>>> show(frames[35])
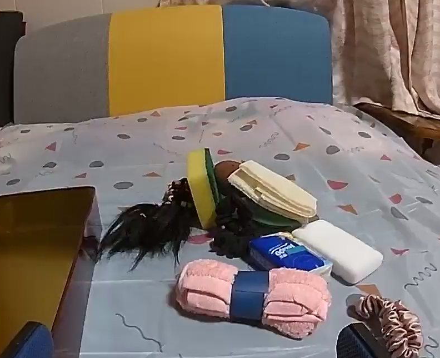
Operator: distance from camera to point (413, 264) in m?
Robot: The depth of point (413, 264) is 0.339 m.
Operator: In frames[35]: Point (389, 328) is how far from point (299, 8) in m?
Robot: The vector from point (299, 8) to point (389, 328) has a length of 1.176 m.
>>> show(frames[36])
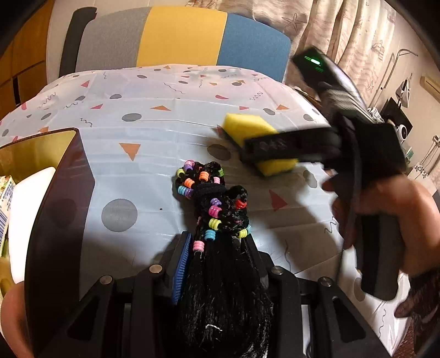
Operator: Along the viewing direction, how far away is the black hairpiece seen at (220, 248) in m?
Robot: The picture puts the black hairpiece seen at (220, 248) at a depth of 0.097 m.
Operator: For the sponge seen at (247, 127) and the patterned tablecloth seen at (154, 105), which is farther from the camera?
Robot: Seen from the camera, of the sponge seen at (247, 127) and the patterned tablecloth seen at (154, 105) the further one is the patterned tablecloth.
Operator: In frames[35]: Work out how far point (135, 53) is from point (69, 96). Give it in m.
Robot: A string stretched from point (135, 53) to point (69, 96) would measure 0.265 m.
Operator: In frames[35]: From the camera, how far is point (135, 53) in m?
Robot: The camera is separated from point (135, 53) by 1.039 m.
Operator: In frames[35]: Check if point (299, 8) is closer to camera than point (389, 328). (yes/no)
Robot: No
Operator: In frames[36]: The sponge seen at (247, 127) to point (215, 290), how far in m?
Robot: The actual distance between the sponge seen at (247, 127) and point (215, 290) is close to 0.183 m.
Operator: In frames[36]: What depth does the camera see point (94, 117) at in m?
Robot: Point (94, 117) has a depth from the camera of 0.193 m.
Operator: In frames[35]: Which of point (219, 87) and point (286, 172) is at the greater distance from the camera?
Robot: As for point (219, 87) and point (286, 172), the farther away is point (219, 87).
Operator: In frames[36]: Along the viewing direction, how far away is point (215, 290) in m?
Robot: Point (215, 290) sits 0.069 m from the camera.
